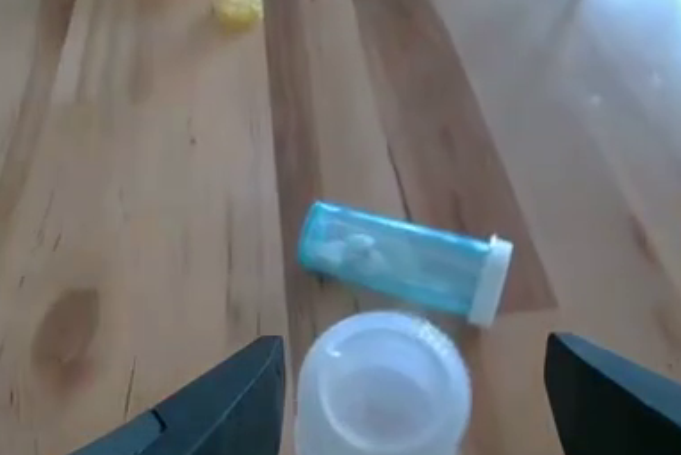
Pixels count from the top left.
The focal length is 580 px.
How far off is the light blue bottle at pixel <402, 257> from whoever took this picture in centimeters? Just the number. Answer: 17.5
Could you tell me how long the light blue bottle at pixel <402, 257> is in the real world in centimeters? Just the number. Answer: 6.4
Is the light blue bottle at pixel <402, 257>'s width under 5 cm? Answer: yes
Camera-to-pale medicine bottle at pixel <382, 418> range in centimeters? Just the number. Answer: 9.8
